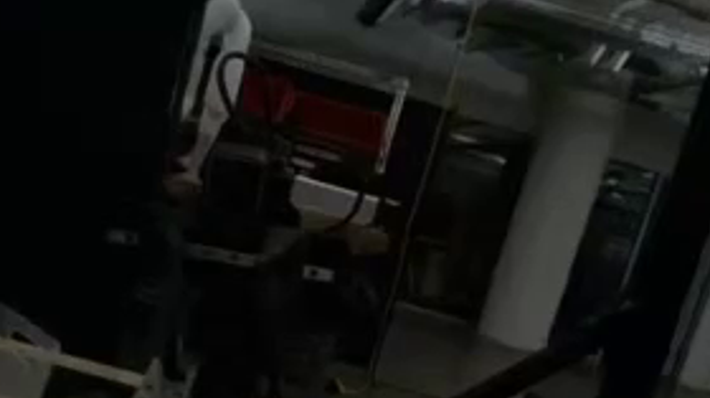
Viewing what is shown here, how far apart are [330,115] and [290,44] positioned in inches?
30.39

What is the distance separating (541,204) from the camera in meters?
5.245

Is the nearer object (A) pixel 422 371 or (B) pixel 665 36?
(A) pixel 422 371

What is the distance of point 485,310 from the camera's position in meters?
5.202

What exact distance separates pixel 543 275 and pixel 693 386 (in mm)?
1134

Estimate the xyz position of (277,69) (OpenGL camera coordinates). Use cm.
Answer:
(-48.2, 77.5, -507.5)

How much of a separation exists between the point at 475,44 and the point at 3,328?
4843mm

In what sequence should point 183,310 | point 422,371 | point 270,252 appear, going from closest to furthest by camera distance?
1. point 270,252
2. point 183,310
3. point 422,371

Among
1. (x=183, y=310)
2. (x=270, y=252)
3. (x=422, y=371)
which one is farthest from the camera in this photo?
(x=422, y=371)

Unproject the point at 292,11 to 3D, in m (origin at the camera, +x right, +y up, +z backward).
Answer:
(-0.408, 1.173, -5.330)

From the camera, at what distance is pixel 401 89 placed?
16.898ft

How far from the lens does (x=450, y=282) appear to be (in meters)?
5.198

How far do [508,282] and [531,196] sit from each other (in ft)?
1.792

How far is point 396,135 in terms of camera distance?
518.6cm

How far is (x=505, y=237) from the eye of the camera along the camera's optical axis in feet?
17.169

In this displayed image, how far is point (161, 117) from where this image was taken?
1.359 metres

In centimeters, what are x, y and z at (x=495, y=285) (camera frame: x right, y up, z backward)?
(85.5, -54.3, -520.5)

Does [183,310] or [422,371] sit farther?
[422,371]

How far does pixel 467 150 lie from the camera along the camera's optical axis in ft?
17.191

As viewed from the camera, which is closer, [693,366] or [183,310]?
[183,310]

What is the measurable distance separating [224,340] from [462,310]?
457.5cm

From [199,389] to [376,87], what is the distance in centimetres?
446.2

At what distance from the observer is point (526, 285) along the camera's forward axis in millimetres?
5206
